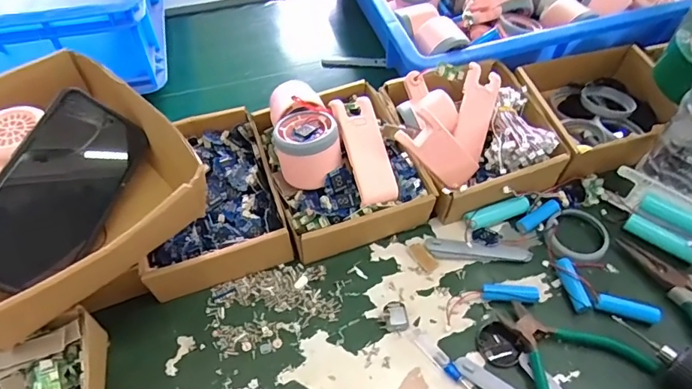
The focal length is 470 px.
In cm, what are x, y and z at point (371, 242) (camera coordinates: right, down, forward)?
(2.5, 4.7, 46.5)

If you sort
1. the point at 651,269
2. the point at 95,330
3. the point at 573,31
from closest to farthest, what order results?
1. the point at 95,330
2. the point at 651,269
3. the point at 573,31

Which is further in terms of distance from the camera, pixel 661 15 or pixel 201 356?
pixel 661 15

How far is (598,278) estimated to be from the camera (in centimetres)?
45.1

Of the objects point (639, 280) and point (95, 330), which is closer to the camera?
point (95, 330)

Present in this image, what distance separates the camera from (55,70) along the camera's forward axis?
0.448m

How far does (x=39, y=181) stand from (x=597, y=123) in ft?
1.770

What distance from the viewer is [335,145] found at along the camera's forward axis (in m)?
0.435

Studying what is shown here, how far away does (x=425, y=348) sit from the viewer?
1.310 feet

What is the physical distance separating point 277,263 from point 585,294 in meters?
0.280

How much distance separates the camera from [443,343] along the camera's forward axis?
16.01 inches

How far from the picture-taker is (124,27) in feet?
1.690

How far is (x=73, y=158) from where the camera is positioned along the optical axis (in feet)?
1.312

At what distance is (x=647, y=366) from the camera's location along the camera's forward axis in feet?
1.272

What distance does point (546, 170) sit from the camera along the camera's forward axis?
0.475 metres

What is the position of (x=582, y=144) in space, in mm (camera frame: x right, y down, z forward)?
(258, -54, 517)

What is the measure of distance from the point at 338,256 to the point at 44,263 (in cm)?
24.5

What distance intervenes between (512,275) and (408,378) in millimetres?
141

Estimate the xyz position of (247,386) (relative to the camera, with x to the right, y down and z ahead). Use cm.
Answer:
(-8.0, 15.6, 38.5)

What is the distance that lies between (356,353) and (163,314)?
0.583 ft

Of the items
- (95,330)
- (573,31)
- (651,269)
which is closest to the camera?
(95,330)

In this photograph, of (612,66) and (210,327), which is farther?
(612,66)

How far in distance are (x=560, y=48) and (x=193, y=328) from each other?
0.524 m
